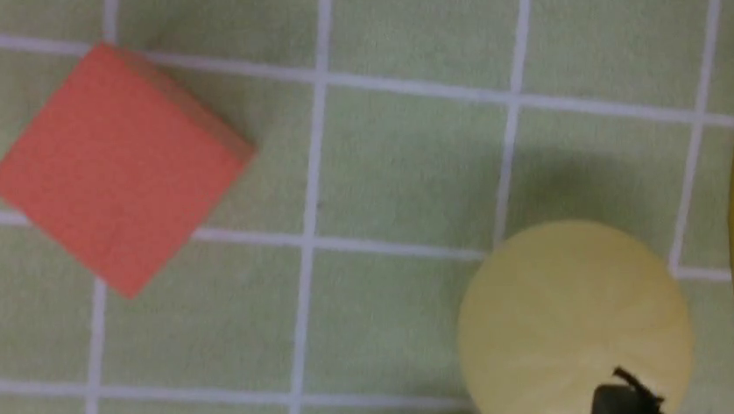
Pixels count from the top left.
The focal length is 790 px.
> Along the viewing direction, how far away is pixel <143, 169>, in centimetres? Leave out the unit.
15.7
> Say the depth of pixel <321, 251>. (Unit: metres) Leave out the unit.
0.199
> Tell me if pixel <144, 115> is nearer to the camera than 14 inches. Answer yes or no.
yes
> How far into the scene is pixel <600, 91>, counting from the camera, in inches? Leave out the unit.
7.9
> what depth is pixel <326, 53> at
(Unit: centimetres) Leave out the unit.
19.5
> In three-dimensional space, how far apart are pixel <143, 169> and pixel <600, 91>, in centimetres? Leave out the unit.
11.4
